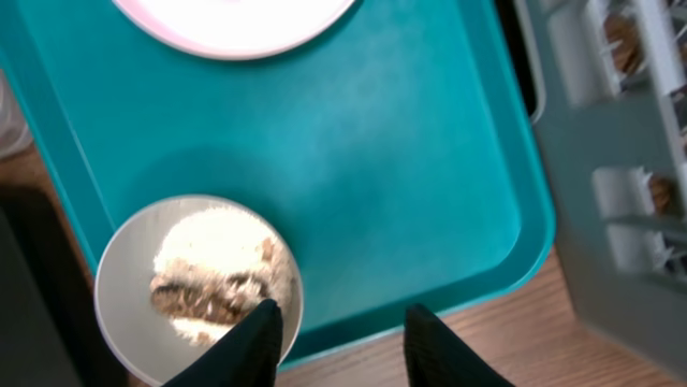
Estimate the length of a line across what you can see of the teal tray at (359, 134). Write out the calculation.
Actual span: about 31.4 cm
Edges: (55, 183), (544, 183)
Span in the image = 544 - 55 = 489 px
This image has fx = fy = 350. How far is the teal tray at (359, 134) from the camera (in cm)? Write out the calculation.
Distance = focal length * actual span / span in the image = 350 * 31.4 / 489 = 22.5 cm
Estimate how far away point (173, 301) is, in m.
0.209
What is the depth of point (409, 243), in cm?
24.0
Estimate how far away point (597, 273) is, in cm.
20.8
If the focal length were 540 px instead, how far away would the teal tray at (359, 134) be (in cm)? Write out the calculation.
Distance = focal length * actual span / span in the image = 540 * 31.4 / 489 = 34.7 cm
